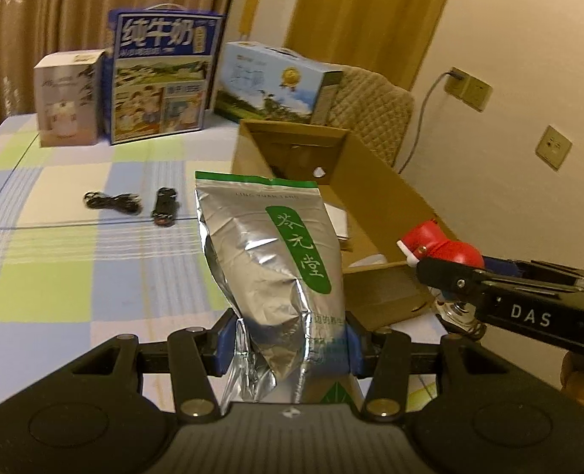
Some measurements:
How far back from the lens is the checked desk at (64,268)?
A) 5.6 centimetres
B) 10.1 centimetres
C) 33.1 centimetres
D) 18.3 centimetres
C

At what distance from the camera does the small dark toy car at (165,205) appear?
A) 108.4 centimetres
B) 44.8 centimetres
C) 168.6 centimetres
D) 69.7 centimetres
B

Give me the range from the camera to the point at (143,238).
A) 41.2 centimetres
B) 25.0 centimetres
A

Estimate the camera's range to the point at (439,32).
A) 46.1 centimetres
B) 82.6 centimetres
B

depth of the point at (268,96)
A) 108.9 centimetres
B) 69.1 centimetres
B

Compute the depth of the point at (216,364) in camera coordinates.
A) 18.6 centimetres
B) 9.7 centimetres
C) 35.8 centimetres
B

